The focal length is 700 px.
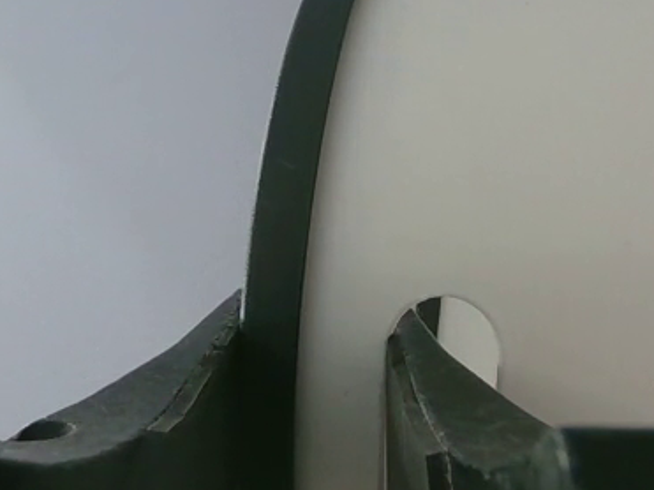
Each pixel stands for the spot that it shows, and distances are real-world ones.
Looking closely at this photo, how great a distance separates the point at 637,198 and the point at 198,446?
0.076 m

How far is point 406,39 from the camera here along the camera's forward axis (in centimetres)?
12.1

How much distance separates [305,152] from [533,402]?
0.055 meters

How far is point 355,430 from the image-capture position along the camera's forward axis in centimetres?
11.4

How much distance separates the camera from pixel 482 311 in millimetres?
111

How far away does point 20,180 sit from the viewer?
705mm

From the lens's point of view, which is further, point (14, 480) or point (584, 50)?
point (584, 50)

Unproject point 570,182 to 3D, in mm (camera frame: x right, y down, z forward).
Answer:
(39, -10, 110)

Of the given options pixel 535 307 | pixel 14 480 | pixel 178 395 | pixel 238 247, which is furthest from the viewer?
pixel 238 247

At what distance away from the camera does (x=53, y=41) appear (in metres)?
0.700

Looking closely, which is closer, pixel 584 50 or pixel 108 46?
pixel 584 50

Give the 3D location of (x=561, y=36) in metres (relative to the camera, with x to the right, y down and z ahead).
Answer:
(0.041, -0.036, 0.118)

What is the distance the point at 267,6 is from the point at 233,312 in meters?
0.603

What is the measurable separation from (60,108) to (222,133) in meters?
0.171

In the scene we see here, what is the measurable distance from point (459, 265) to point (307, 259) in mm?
25

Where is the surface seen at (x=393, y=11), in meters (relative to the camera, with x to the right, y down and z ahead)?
(0.012, -0.042, 0.124)

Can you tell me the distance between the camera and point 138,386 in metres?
0.091

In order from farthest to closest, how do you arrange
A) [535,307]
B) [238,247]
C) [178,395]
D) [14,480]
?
[238,247] > [535,307] > [178,395] > [14,480]

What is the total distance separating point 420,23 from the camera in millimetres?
122

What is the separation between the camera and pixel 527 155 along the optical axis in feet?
0.368

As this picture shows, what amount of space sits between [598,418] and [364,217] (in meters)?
0.049

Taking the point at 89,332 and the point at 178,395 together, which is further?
the point at 89,332

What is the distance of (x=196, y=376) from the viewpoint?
0.312 ft
